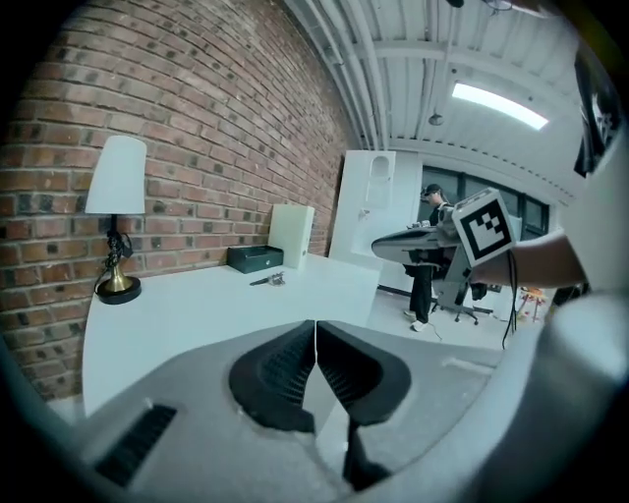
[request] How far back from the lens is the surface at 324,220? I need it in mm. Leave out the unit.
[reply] 1555
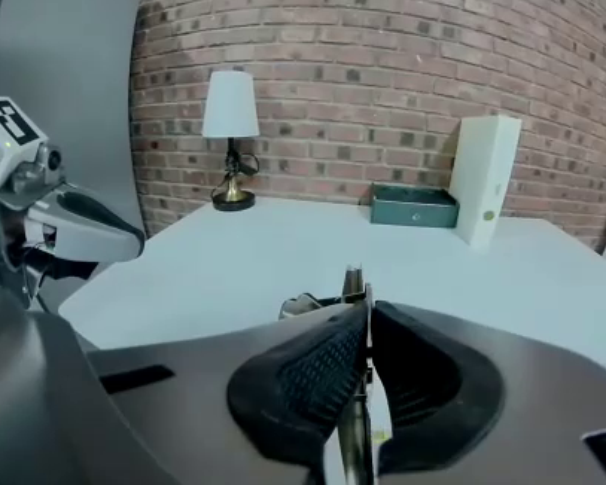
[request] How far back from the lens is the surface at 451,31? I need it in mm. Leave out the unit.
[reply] 372
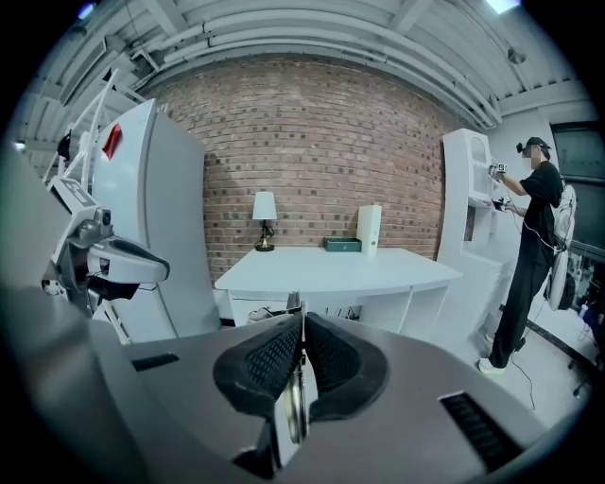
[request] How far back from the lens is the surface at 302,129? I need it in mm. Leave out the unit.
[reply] 895
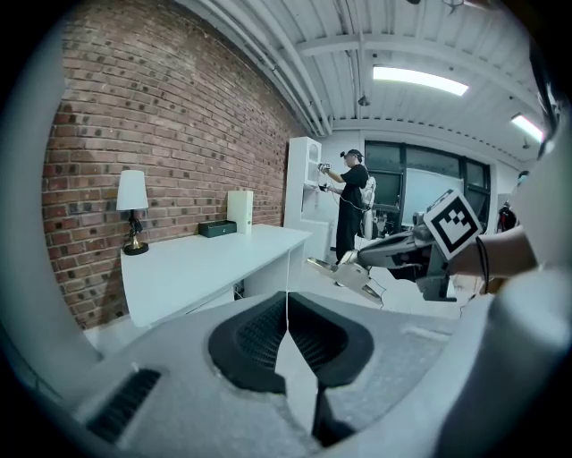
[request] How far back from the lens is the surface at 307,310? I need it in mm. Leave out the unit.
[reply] 82
